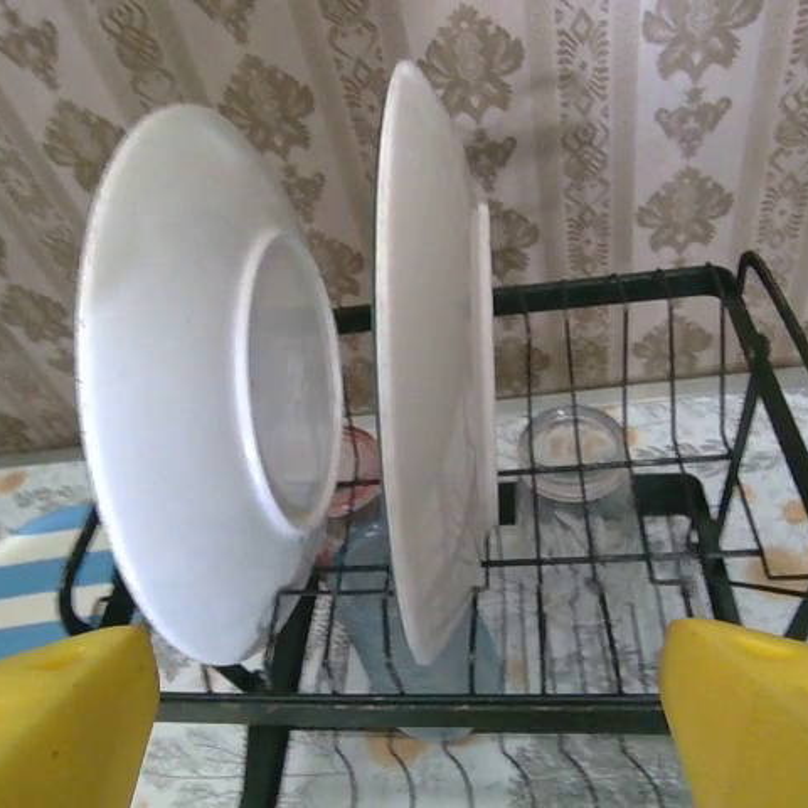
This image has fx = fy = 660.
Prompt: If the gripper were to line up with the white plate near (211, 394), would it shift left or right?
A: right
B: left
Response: B

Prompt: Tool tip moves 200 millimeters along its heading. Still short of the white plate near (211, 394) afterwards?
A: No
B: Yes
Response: A

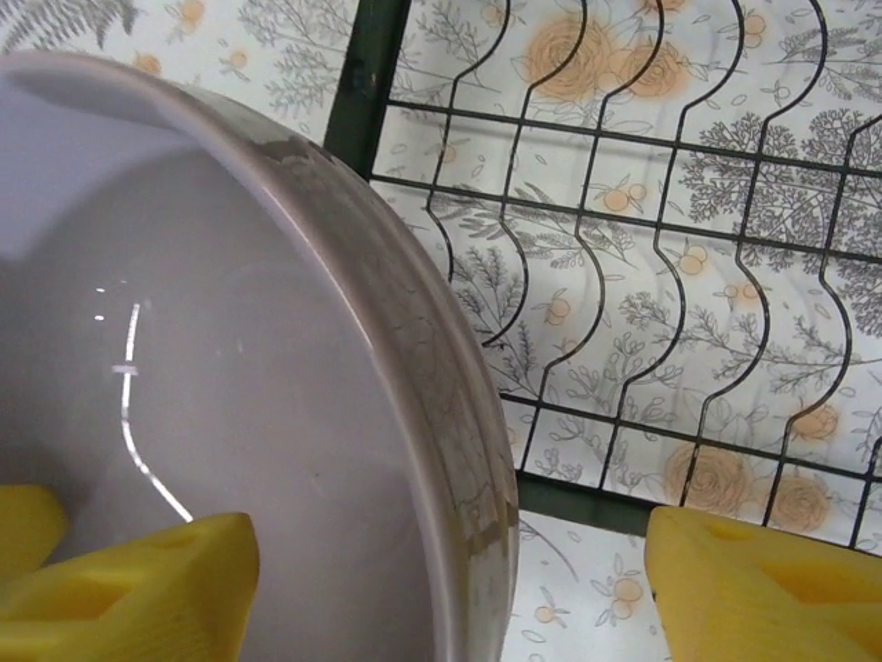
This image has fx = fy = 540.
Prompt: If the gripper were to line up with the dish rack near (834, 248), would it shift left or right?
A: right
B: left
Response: A

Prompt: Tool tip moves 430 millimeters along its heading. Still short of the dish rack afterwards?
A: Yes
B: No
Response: B

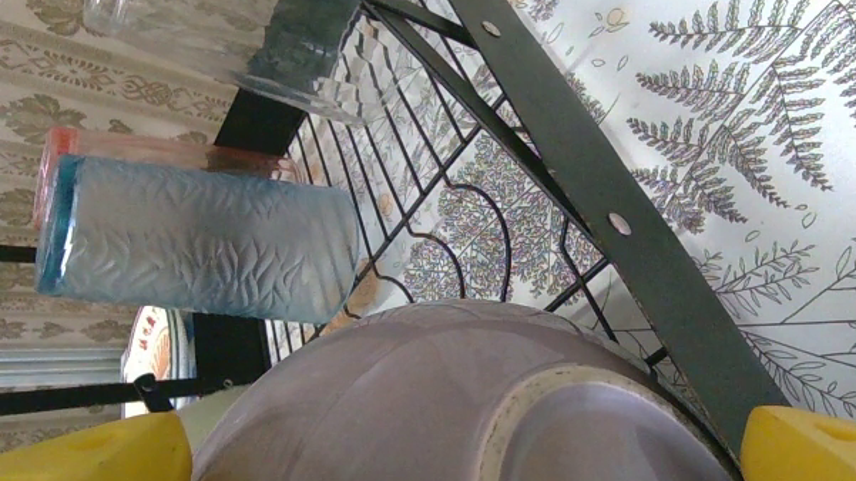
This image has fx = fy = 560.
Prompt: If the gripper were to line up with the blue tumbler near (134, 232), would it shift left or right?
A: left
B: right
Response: A

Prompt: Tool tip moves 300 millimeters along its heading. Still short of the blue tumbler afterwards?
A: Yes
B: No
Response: B

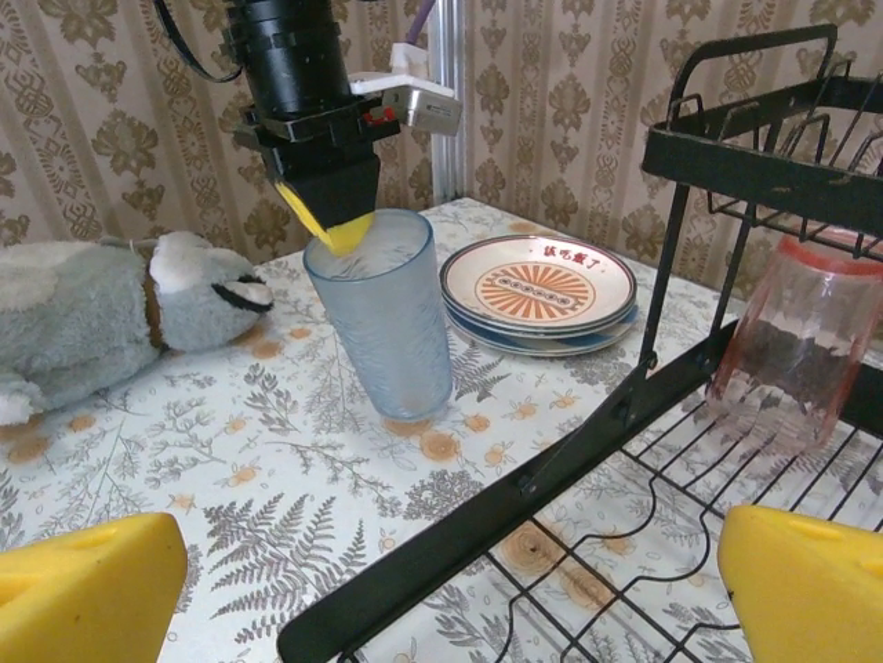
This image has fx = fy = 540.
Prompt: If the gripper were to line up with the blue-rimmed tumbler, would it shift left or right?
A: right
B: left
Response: B

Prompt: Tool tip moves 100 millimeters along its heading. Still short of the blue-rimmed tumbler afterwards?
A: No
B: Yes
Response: B

